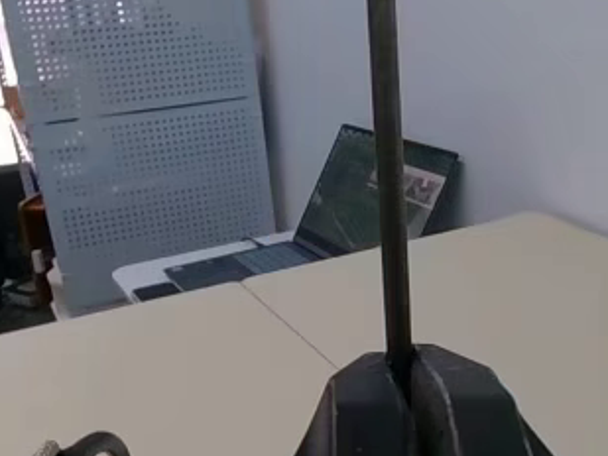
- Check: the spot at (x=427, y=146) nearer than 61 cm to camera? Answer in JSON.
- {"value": false}
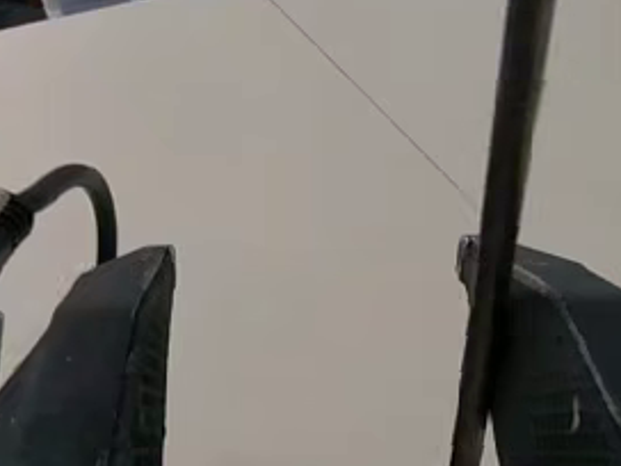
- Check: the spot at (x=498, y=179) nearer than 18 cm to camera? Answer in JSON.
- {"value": true}
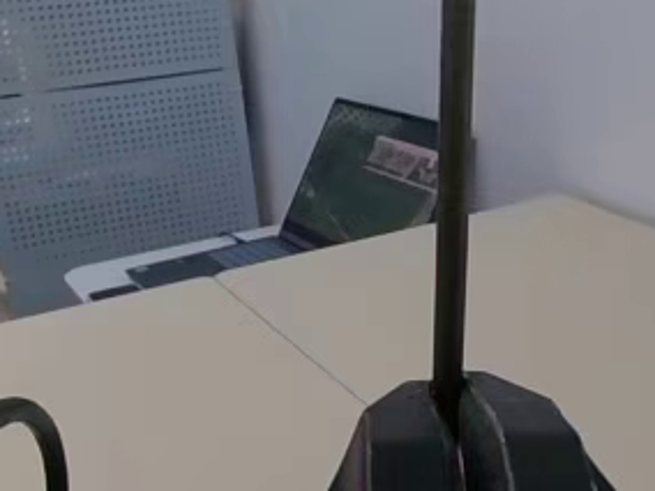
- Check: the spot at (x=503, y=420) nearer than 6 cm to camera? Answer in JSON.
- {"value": false}
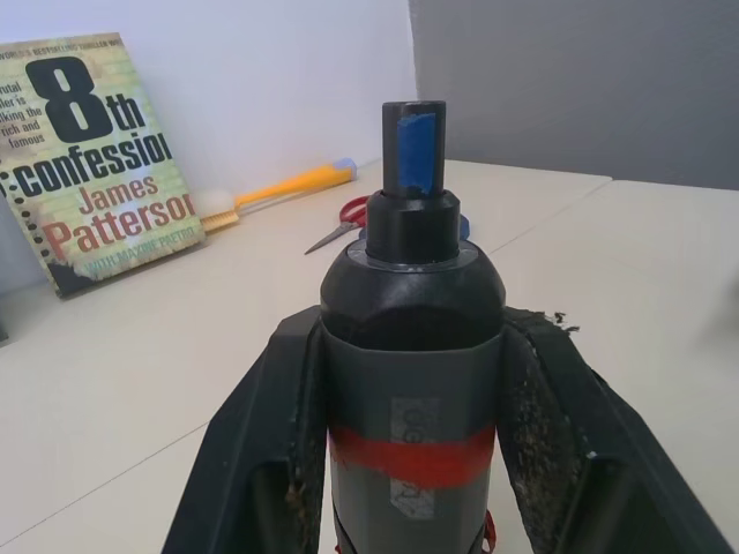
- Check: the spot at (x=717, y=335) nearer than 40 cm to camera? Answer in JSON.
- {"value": true}
